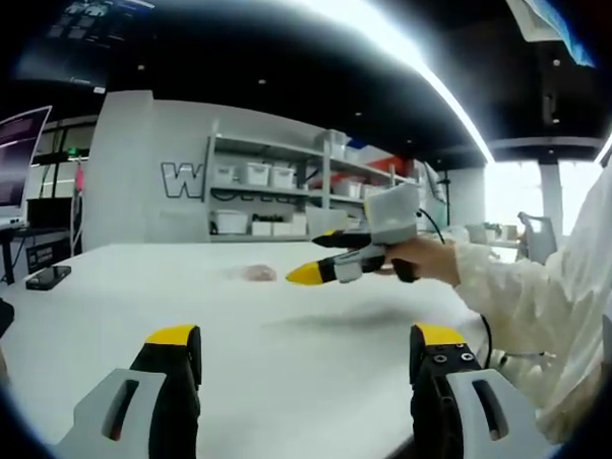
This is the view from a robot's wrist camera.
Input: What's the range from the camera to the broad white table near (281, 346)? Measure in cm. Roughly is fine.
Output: 20 cm
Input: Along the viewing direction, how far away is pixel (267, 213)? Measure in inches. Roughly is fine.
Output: 121 in
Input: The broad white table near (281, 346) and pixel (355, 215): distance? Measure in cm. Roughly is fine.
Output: 367 cm
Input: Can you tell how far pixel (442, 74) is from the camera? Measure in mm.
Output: 1767 mm
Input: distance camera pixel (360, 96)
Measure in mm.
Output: 2581 mm
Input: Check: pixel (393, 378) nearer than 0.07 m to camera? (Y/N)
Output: N
